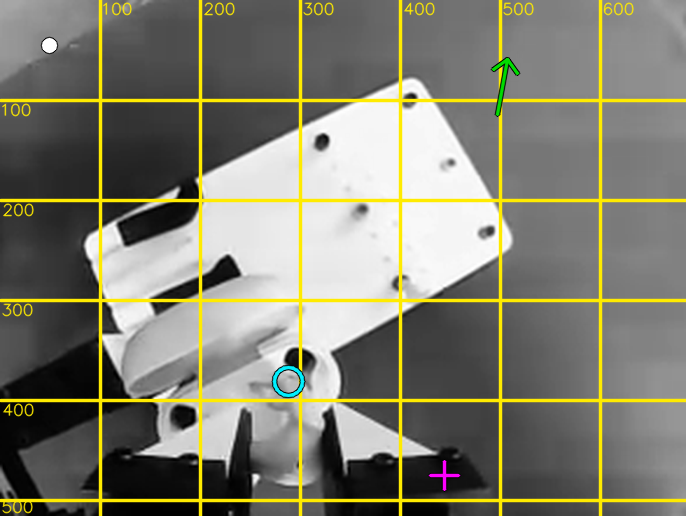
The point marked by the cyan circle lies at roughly 0.110 meters from the camera.
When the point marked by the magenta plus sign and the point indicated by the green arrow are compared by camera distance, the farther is the point indicated by the green arrow.
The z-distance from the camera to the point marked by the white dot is 1.141 meters.
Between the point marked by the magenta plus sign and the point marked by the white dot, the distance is 1.503 meters.
